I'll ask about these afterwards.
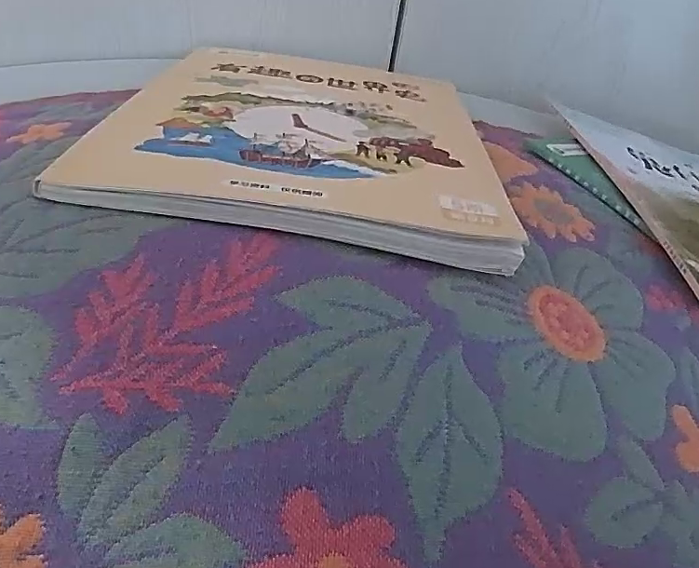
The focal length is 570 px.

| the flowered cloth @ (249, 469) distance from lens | 12.3 cm |
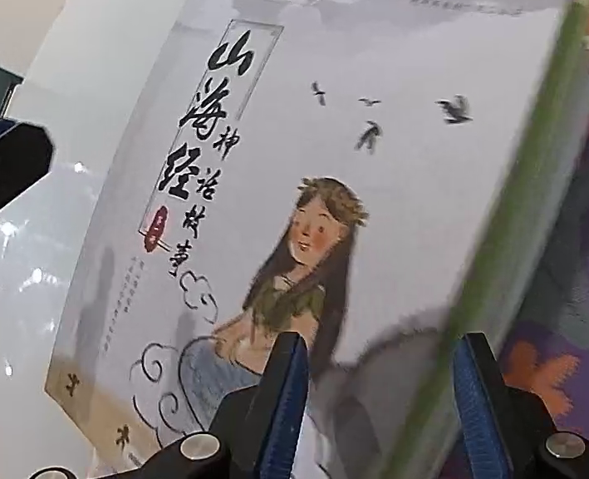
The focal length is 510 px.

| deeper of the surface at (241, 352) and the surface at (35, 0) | The surface at (35, 0) |
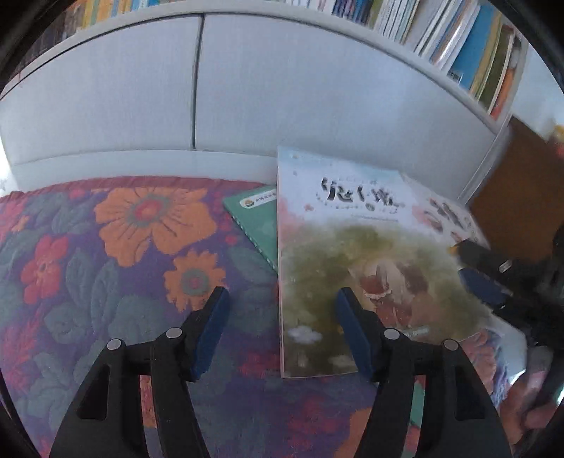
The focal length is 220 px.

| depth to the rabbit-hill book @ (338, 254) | 14.9 cm |
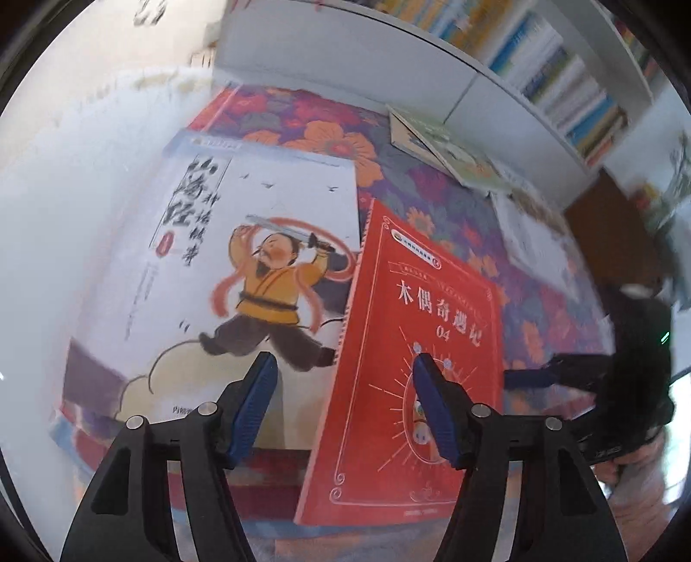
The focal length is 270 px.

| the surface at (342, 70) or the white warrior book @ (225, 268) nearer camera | The white warrior book @ (225, 268) |
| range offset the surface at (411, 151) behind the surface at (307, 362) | 18.9 cm |
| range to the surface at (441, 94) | 41.1 cm |
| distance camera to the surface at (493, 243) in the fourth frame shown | 29.8 cm |
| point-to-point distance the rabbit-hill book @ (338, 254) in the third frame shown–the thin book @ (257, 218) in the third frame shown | 6.6 cm |
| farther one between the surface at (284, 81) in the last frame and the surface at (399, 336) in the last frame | The surface at (284, 81) in the last frame |
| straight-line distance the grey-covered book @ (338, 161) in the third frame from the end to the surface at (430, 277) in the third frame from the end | 5.1 cm |
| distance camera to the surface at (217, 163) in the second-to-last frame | 22.1 cm |
